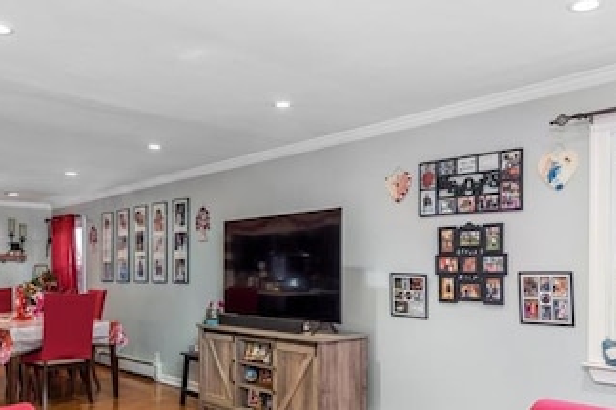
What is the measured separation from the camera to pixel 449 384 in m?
3.53

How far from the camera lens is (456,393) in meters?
3.48

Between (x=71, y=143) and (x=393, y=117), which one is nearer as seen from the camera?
(x=393, y=117)

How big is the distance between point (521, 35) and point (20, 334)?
4.42 metres

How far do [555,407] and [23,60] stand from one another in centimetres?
279

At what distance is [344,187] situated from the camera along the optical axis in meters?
4.31

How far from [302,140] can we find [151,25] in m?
2.19

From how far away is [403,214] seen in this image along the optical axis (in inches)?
153

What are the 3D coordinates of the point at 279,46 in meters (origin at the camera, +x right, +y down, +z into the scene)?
(-0.13, -0.71, 2.71)

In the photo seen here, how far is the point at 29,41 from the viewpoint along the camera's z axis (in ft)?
8.51

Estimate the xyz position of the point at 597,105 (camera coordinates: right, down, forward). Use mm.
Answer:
(1488, -495, 3083)

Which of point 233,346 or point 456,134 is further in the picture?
point 233,346

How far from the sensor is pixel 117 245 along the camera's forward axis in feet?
23.0

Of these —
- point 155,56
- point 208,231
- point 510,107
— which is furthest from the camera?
point 208,231

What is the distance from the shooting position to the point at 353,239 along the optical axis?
13.8 feet

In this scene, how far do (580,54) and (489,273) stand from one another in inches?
49.3

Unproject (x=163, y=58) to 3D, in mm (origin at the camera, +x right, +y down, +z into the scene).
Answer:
(-694, -686, 2827)

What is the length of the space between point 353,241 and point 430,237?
2.16ft

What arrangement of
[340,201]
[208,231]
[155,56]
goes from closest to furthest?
[155,56] < [340,201] < [208,231]

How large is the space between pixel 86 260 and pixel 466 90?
5967 mm

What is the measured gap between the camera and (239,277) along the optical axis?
483 cm

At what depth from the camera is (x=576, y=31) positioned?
2.58 m

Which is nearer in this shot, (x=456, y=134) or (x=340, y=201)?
(x=456, y=134)
